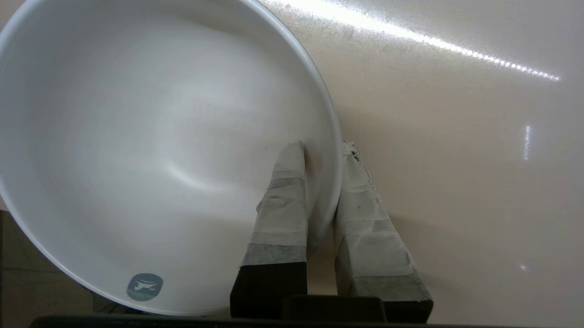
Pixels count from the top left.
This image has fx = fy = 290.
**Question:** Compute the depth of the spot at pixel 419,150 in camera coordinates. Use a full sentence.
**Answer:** The spot at pixel 419,150 lies at roughly 20.2 cm from the camera.

